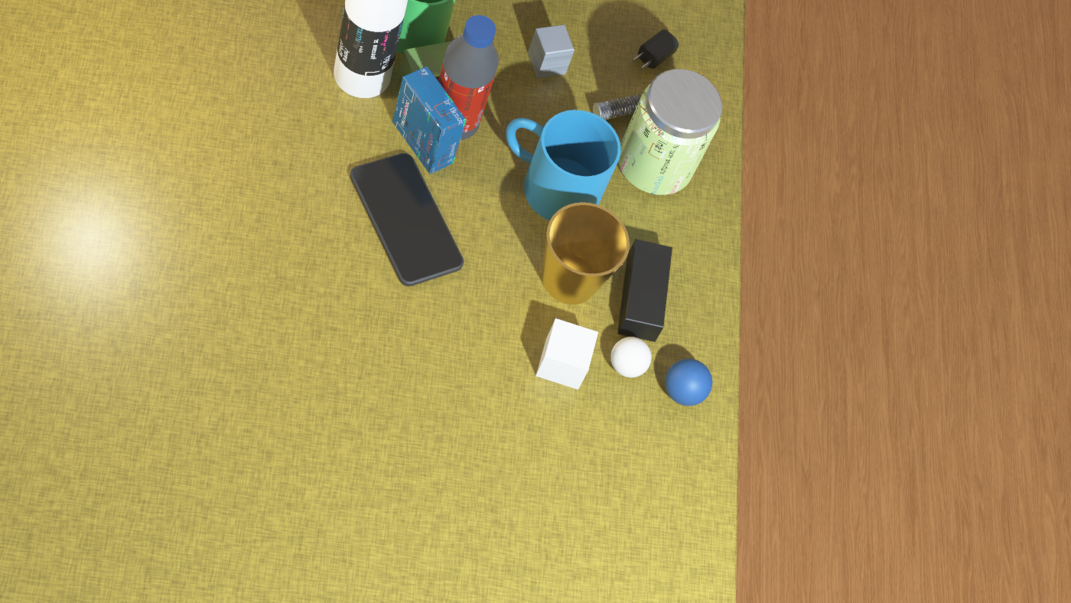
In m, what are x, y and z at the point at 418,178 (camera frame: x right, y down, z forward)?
(-0.119, -0.125, 1.742)

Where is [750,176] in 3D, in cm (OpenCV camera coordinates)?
(34.9, -20.3, 277.8)

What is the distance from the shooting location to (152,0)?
5.868 feet

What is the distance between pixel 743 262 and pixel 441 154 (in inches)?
41.54

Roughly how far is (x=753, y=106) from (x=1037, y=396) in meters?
0.655

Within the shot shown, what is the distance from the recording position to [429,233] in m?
1.715

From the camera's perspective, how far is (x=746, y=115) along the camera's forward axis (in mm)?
2833

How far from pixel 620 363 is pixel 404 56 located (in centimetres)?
39.8

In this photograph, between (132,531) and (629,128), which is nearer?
(132,531)

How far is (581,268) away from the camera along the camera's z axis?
5.695 feet

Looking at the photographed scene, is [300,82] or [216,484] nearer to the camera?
[216,484]

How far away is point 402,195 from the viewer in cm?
172.9

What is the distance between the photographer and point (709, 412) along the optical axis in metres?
1.693

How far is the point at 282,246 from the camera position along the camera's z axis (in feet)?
5.526

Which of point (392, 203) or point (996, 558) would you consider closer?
point (392, 203)

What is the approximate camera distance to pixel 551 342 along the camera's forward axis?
5.394 feet

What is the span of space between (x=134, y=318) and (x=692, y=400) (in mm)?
539

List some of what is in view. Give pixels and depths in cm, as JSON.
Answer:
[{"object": "mug", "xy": [572, 152], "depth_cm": 178.4}, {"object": "plug", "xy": [657, 49], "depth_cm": 186.0}]
